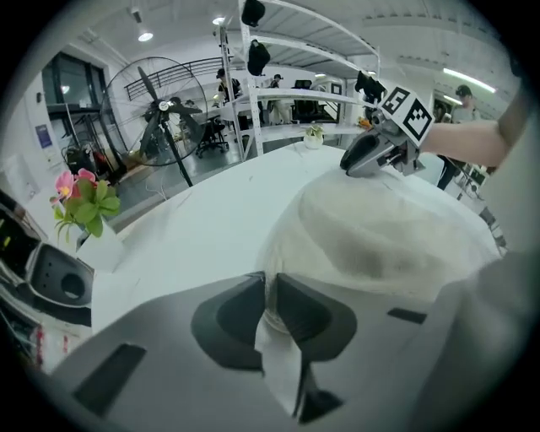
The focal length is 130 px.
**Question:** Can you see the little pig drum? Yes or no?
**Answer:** No.

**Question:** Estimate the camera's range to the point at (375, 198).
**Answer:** 17.7 centimeters.

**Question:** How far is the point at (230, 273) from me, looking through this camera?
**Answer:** 11.8 centimeters.

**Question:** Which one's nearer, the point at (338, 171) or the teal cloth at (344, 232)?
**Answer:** No teal cloth visible.

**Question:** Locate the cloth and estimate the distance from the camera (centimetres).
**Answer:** (379, 237), 13.2 centimeters

